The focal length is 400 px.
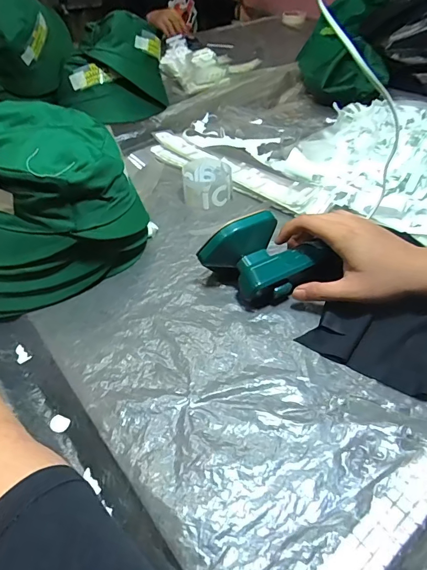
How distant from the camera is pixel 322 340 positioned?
16.02 inches

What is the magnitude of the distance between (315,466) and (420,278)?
0.214 metres

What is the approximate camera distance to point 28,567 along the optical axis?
16.0 cm

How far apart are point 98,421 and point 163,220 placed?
31.0cm

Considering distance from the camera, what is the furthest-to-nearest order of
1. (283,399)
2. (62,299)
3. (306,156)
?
(306,156)
(62,299)
(283,399)

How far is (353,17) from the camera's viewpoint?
3.388ft

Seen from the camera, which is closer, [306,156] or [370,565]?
[370,565]

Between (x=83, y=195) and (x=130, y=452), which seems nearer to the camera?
(x=130, y=452)

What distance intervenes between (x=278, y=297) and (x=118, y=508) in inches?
10.13

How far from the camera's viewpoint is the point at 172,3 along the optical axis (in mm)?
1567

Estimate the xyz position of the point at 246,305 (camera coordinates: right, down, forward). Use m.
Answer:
(0.037, 0.023, 0.447)

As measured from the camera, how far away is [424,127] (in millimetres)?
619

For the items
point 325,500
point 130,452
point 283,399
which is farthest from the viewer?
point 283,399

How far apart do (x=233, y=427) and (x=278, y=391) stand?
0.182ft

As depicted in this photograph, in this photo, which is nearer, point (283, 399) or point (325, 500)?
point (325, 500)

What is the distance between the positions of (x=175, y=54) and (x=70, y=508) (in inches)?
45.61

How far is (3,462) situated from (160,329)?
0.234 metres

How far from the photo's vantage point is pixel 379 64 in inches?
34.47

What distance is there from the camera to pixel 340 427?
0.337 metres

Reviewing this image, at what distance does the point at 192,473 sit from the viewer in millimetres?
316

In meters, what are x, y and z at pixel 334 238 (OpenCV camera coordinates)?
(0.125, -0.048, 0.414)

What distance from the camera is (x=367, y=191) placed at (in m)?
0.594

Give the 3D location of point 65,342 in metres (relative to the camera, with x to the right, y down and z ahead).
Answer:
(-0.152, 0.060, 0.413)
